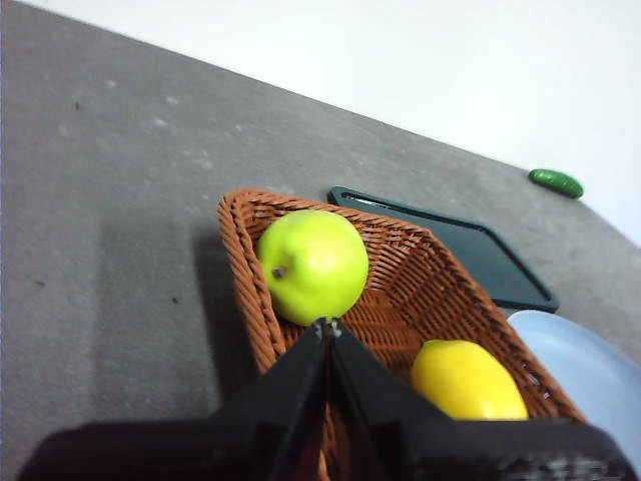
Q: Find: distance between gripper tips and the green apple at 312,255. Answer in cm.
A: Looks like 12.6 centimeters.
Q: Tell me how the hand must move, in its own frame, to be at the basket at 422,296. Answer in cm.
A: You'd move 7.6 centimeters right, 9.8 centimeters down and 21.2 centimeters forward.
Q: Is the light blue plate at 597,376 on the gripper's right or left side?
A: It's right for the light blue plate at 597,376.
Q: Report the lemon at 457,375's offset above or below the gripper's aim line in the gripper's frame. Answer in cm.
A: The gripper's vertical error to the lemon at 457,375, expressed in its own frame, is 8.6 centimeters down.
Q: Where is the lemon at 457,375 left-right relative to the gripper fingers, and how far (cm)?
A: About 7.1 centimeters right, I think.
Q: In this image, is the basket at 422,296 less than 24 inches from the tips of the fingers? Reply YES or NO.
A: YES.
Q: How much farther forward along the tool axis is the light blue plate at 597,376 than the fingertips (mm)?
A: About 257 millimeters, forward only.
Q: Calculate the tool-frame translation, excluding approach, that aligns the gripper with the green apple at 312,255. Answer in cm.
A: Move 0.8 centimeters left and 2.5 centimeters down.
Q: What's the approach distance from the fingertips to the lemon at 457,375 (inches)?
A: Approximately 3.7 inches.
